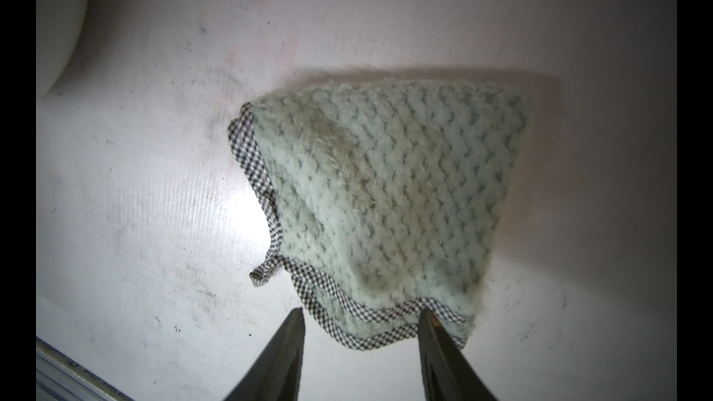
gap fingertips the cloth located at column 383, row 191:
5 cm.
